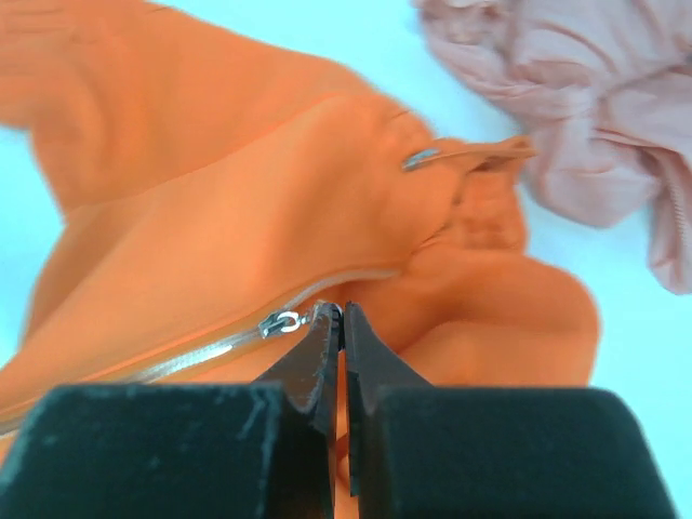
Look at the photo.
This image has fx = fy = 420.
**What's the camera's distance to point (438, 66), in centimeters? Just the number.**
40.1

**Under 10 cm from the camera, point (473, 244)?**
No

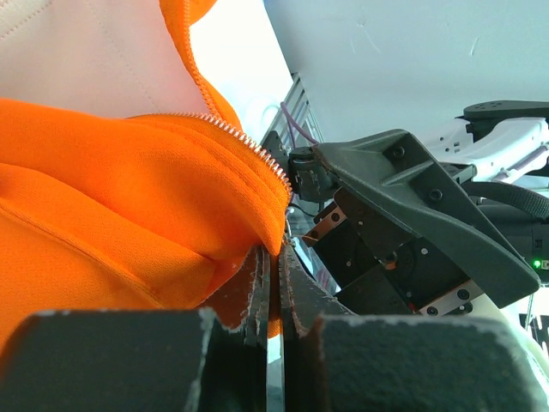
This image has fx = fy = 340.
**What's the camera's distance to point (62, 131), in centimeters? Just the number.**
14.0

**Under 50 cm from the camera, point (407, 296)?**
Yes

